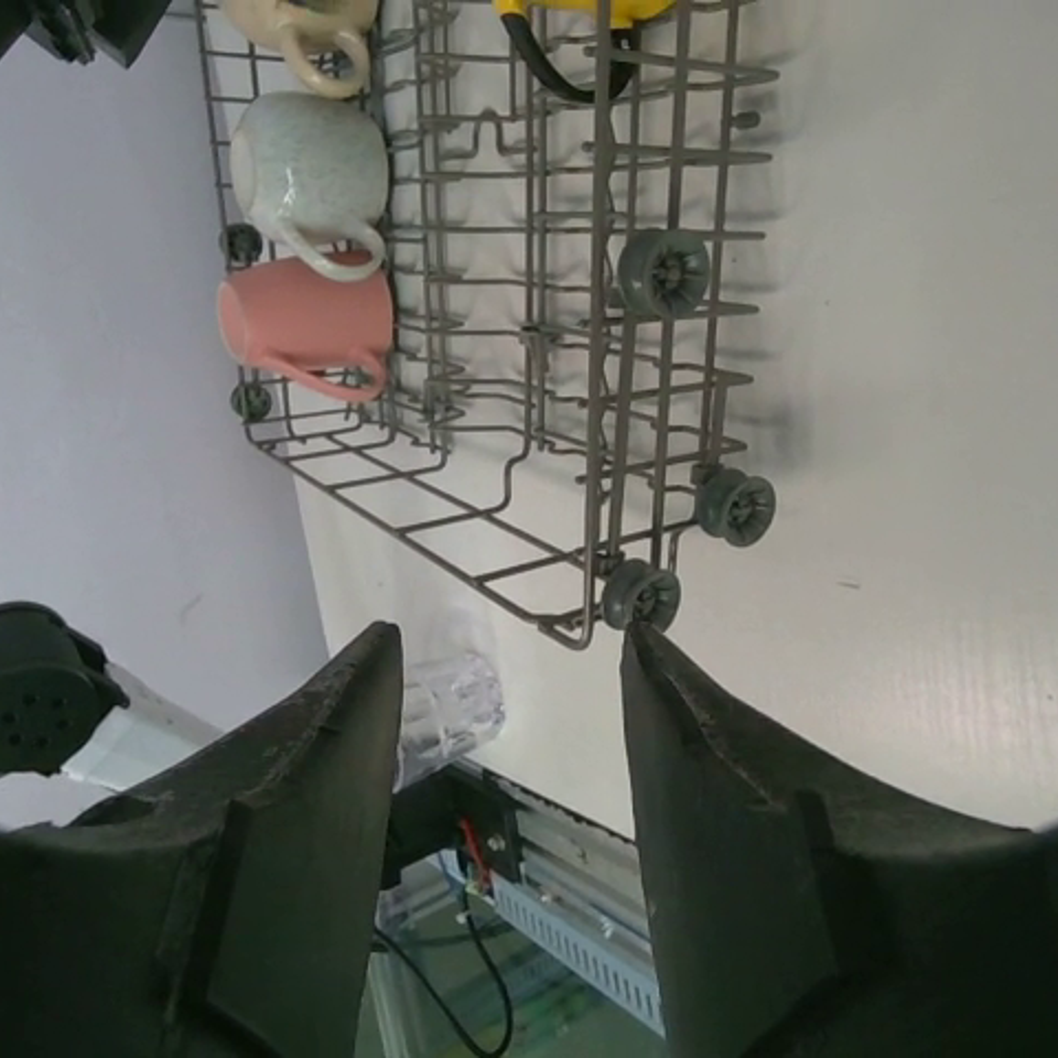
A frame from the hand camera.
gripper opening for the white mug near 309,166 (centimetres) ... 10.1
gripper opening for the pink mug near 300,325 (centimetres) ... 7.4
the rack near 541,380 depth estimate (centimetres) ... 48.9
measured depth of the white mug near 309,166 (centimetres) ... 54.0
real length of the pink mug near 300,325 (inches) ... 4.7
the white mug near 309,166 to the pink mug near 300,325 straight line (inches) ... 4.0
